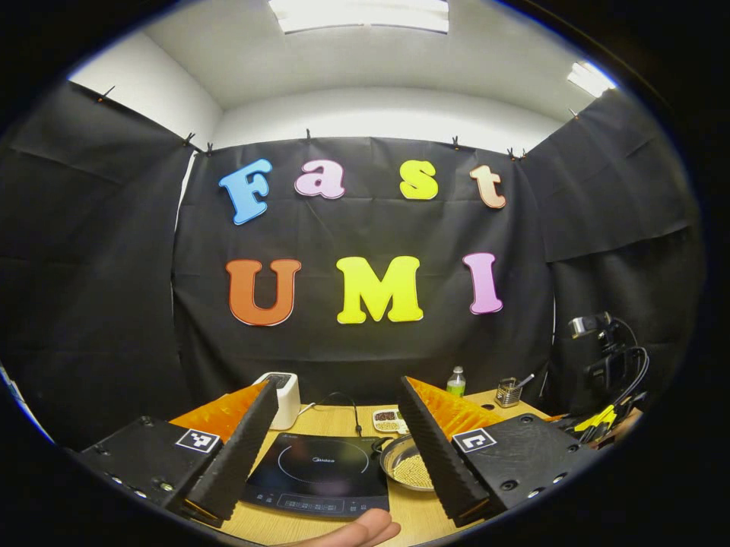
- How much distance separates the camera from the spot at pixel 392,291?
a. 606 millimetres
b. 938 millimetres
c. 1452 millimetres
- b
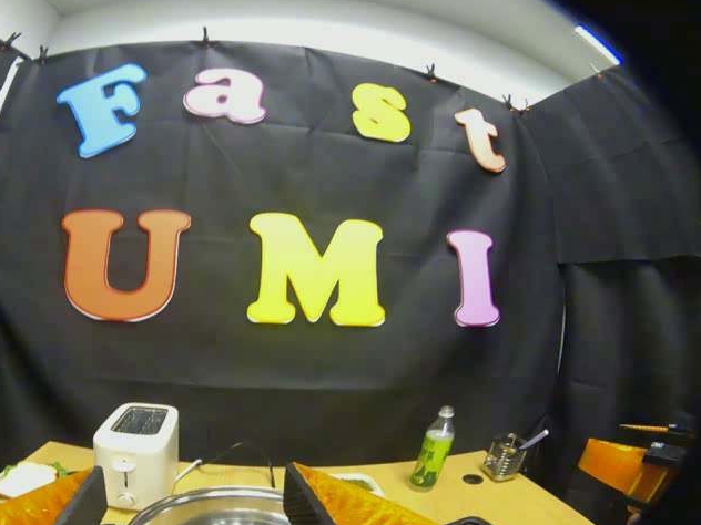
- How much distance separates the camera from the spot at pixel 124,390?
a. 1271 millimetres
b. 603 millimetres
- b
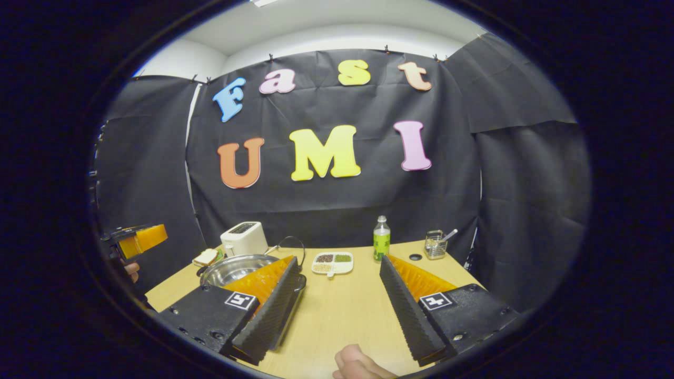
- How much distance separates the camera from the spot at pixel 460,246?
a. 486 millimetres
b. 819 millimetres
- b
